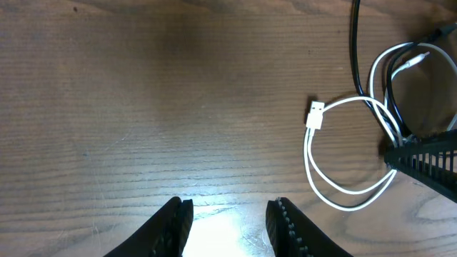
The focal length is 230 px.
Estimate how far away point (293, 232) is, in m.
0.068
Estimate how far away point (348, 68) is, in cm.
23.8
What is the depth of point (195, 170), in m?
0.215
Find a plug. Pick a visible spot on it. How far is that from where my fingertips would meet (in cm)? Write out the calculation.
Where the fingertips would meet: at (227, 210), depth ≈ 9.5 cm
Plug: at (315, 118), depth ≈ 23.0 cm
Forward = object depth − fingertip depth = 23.0 − 9.5 = 13.5 cm
Right of the fingertips ≈ 8.5 cm
Down from the fingertips ≈ -4.4 cm
Total distance = √(forward² + right² + down²) = √(13.5² + 8.5² + (-4.4)²) = 16.5 cm
